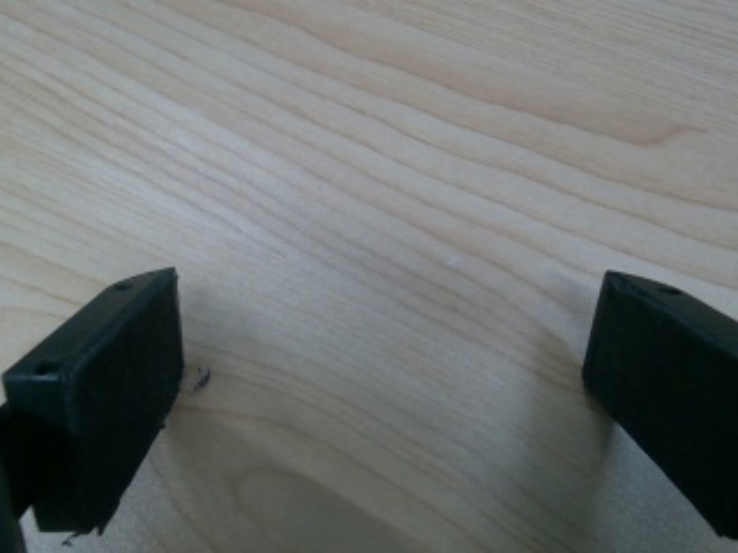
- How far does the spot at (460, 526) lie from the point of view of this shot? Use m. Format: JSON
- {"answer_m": 0.094}
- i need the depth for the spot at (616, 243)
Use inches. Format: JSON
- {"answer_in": 4.8}
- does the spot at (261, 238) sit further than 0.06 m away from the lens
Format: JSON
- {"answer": true}
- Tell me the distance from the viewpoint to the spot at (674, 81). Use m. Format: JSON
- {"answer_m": 0.147}
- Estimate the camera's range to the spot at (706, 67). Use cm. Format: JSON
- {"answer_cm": 15.0}
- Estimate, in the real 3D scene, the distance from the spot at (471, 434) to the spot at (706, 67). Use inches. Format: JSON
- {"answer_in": 5.1}
